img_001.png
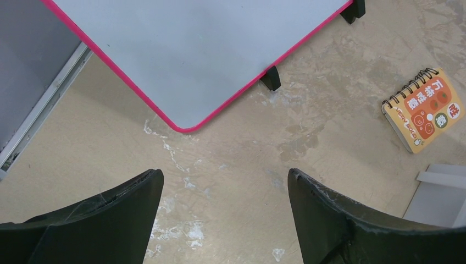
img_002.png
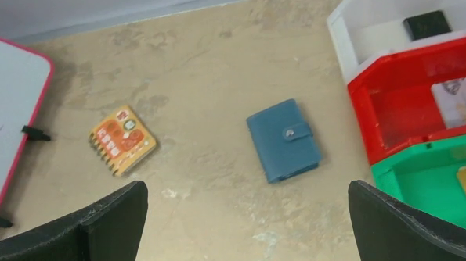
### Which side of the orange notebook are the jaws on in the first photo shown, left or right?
left

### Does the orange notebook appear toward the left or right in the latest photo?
left

